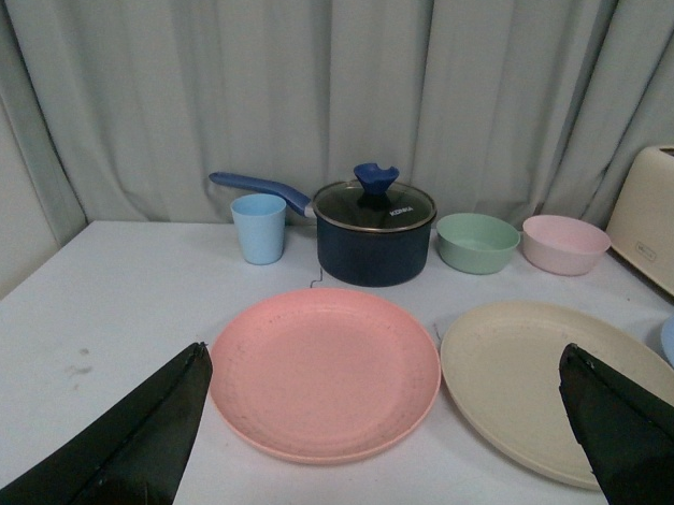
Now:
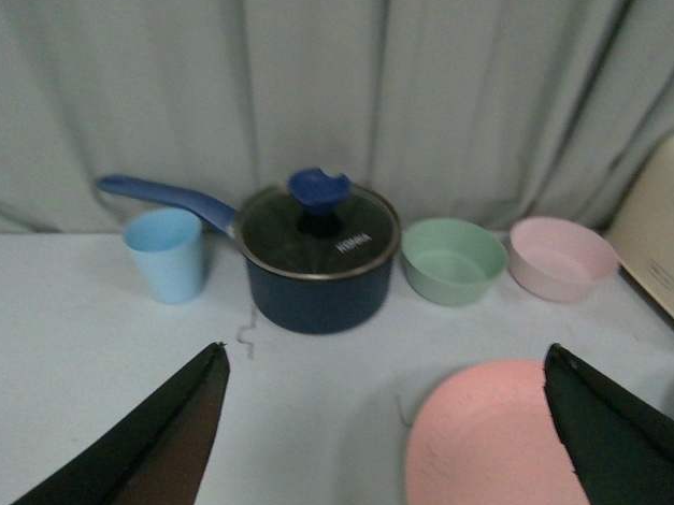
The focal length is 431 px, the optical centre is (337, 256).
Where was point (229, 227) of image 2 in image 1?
[305, 207]
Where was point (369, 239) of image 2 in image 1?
[412, 209]
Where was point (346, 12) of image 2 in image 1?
[398, 54]
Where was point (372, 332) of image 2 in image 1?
[413, 287]
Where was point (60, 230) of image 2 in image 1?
[172, 218]
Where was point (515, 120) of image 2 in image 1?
[521, 135]
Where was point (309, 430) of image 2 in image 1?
[367, 338]
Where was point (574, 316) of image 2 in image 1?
[576, 284]
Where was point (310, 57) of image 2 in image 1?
[371, 85]
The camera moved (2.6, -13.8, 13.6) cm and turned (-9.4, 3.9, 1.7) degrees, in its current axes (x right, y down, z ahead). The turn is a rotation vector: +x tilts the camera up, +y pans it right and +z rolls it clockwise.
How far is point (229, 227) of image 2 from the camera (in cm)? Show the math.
In image 1: (305, 207)
Lens distortion: small
Corrected for the turn = (305, 207) rotated by (9.4, -3.9, -1.7) degrees = (271, 134)
Disparity in y = 134 - 227 = -93 px
Pixels from centre = 134 - 256 = -122 px
Depth = (focal length * move down - pixels from centre * move ahead) / disparity = (431 * (-13.8) - (-122) * 13.6) / (-93) = (-5947.8 - (-1659.2)) / (-93) = -4288.6 / (-93) = 46.1 cm
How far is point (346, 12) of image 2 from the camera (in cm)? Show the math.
In image 1: (398, 54)
Lens distortion: small
Corrected for the turn = (398, 54) rotated by (9.4, -3.9, -1.7) degrees = (365, -40)
Disparity in y = -40 - 12 = -52 px
Pixels from centre = -40 - 256 = -296 px
Depth = (focal length * move down - pixels from centre * move ahead) / disparity = (431 * (-13.8) - (-296) * 13.6) / (-52) = (-5947.8 - (-4025.6)) / (-52) = -1922.2 / (-52) = 37.0 cm
